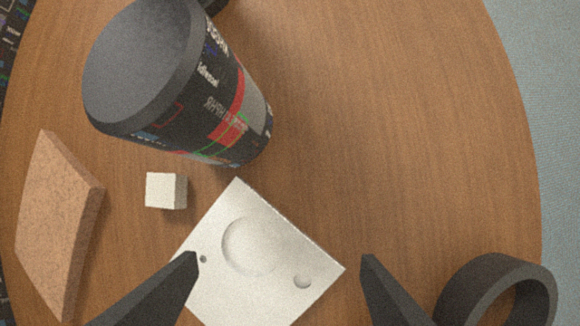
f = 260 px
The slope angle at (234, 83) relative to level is 90 deg.
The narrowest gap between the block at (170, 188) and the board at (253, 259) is 2 cm.
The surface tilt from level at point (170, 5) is 0 deg.
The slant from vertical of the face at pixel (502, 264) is 0 deg.
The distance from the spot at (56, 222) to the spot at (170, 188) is 17 cm.
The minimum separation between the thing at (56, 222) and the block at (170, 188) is 7 cm.
